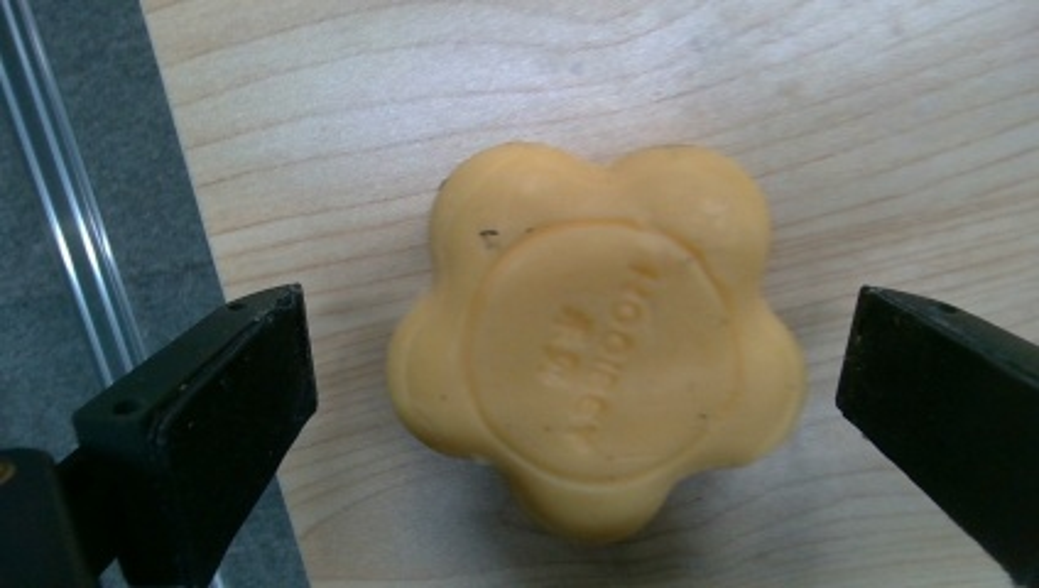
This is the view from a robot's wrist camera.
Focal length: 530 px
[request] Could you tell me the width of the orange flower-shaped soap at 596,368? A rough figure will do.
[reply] 6 cm
